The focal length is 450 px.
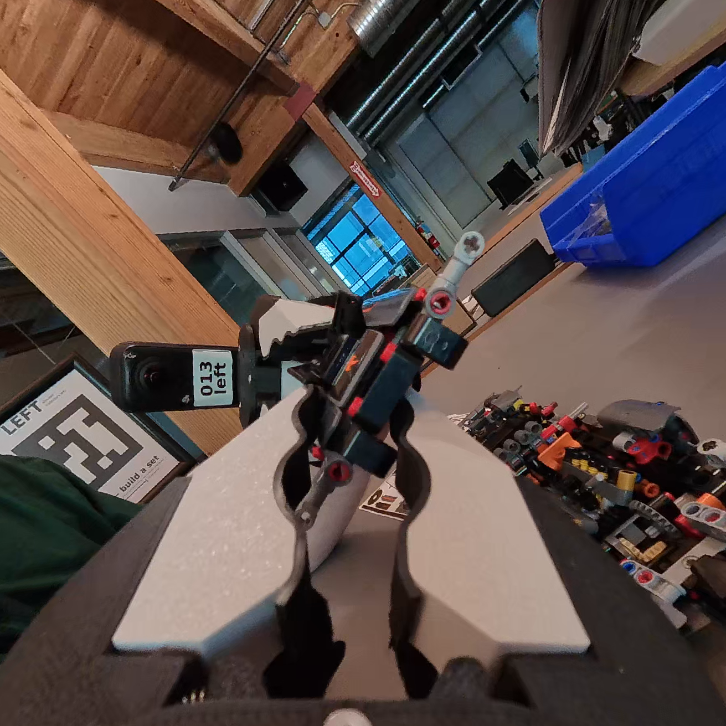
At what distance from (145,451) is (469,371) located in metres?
0.623

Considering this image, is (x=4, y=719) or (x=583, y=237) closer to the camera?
(x=4, y=719)

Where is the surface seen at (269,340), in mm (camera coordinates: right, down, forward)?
(-52, -9, 250)

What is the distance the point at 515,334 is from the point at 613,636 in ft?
2.015

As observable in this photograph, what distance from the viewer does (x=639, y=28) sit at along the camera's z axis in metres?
0.284

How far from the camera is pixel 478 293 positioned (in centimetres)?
78.4

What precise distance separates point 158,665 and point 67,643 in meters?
0.014

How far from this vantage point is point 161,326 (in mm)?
813

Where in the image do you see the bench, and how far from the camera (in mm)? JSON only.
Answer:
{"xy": [627, 358], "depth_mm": 370}

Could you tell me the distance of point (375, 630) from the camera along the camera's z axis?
288mm

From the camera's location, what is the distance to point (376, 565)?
0.367 metres

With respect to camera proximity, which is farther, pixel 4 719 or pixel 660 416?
pixel 660 416

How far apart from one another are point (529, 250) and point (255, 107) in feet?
17.585

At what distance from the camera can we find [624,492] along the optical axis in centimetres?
20.0

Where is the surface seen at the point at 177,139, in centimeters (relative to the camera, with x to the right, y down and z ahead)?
(-187.0, -216.6, 485.1)

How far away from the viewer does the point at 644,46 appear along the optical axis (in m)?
0.282

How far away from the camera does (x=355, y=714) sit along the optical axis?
0.046 m
